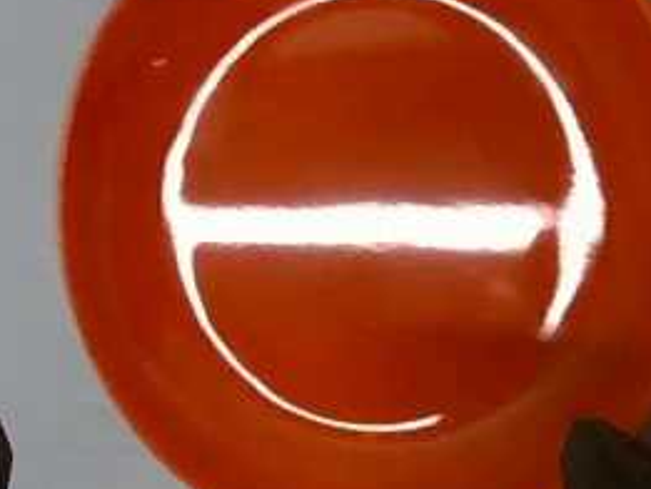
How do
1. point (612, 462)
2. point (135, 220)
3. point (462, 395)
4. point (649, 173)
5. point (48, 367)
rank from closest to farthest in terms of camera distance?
point (612, 462) → point (649, 173) → point (462, 395) → point (135, 220) → point (48, 367)

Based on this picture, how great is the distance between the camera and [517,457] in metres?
0.21

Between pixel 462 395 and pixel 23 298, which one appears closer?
pixel 462 395

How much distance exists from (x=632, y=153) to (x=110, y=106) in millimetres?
121

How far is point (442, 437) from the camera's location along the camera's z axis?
0.712 ft

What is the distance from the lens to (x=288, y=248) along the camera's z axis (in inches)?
9.17

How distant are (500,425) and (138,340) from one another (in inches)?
3.60

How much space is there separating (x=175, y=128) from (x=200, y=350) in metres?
0.05

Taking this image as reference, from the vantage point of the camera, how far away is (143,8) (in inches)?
9.12

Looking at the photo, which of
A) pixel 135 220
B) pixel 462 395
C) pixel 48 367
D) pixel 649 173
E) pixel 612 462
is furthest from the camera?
pixel 48 367

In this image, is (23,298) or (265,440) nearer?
(265,440)

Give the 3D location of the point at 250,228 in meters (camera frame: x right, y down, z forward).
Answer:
(-0.018, -0.004, 0.237)

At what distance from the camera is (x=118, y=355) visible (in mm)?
242

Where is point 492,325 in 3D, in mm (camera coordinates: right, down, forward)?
(36, 18, 214)

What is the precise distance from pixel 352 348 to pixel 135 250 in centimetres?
6.1

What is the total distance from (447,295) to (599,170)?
0.04 m

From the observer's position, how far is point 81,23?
0.26m

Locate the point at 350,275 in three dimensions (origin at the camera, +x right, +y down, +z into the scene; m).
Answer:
(0.006, 0.007, 0.226)

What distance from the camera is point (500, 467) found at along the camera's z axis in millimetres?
207

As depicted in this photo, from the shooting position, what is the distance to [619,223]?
0.655 feet

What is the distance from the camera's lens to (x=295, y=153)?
0.23 metres

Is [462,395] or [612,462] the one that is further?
[462,395]
